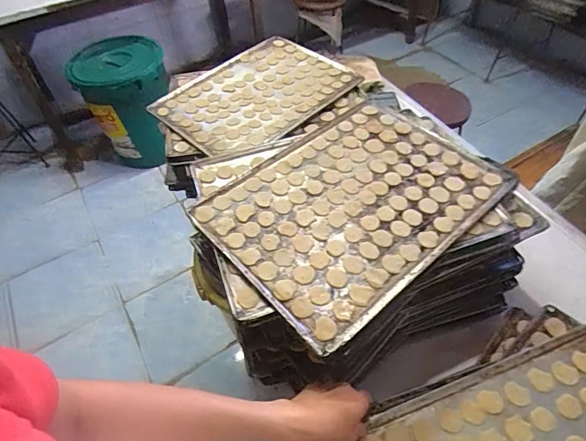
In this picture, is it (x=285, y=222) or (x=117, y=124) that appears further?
(x=117, y=124)

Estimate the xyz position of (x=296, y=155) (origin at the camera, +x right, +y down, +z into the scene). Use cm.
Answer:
(0.7, -11.8, 74.8)

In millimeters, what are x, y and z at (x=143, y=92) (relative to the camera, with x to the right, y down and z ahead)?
(-710, -610, 1950)

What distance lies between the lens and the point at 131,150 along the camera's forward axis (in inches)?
87.28

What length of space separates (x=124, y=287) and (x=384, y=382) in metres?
1.386

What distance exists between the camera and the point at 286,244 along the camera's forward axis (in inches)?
24.54

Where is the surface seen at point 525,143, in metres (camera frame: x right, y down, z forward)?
(1.329, -0.438, 2.359)

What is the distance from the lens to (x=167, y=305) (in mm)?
1692

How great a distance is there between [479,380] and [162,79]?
1854 millimetres

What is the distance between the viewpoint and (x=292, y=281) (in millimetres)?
580

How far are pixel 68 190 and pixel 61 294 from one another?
666 millimetres

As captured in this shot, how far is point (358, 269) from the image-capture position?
0.590 m

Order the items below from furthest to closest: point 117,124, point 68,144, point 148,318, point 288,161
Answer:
1. point 68,144
2. point 117,124
3. point 148,318
4. point 288,161

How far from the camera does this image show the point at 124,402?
0.424 m

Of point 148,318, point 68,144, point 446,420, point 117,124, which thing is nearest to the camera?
point 446,420

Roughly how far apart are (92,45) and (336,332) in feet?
6.680

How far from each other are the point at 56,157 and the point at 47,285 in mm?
926

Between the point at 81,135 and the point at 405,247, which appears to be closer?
the point at 405,247

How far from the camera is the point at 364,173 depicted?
2.367 ft

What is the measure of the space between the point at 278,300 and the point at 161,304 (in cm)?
126.8

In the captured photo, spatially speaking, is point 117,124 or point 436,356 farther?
point 117,124

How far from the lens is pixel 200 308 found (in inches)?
65.59

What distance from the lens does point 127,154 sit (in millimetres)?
2290
